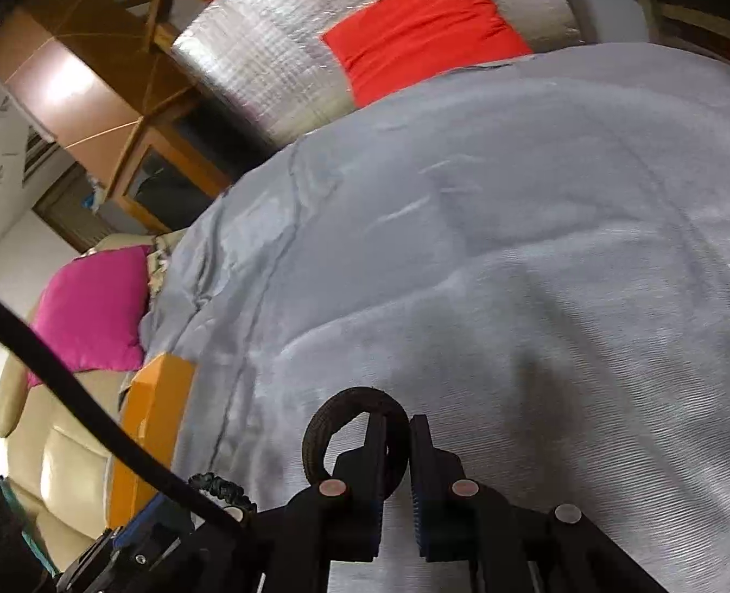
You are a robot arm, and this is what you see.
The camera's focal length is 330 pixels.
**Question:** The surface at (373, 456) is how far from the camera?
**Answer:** The camera is 9.5 cm from the surface at (373, 456).

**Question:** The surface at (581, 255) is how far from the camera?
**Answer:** The camera is 16.6 cm from the surface at (581, 255).

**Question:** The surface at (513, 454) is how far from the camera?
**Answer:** The camera is 12.9 cm from the surface at (513, 454).

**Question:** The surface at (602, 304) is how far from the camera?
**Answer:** The camera is 14.2 cm from the surface at (602, 304).

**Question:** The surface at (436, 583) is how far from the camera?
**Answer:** The camera is 11.0 cm from the surface at (436, 583).

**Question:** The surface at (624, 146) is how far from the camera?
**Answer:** The camera is 18.9 cm from the surface at (624, 146).

